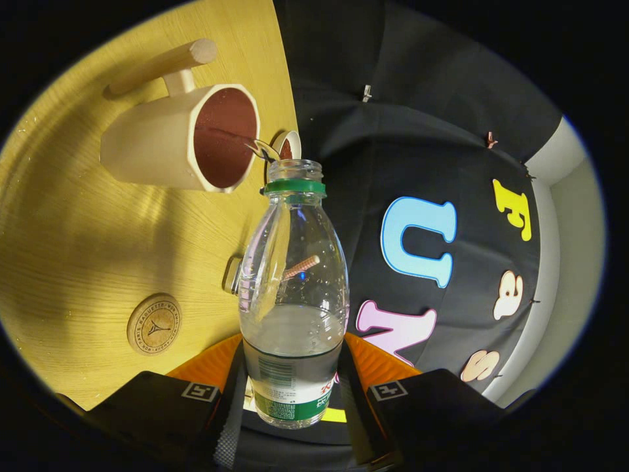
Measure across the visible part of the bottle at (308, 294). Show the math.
Physical span: about 5.5 cm
Opposite edges: (238, 294), (348, 294)
Span in pixels = 348 - 238 = 110 px
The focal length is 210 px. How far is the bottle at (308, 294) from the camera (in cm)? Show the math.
Distance = focal length * physical span / span in pixels = 210 * 5.5 / 110 = 10.5 cm
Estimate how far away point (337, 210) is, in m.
0.726
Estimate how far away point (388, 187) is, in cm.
72.8
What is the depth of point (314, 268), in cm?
9.6
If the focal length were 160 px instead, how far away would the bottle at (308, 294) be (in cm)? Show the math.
Distance = focal length * physical span / span in pixels = 160 * 5.5 / 110 = 8.0 cm
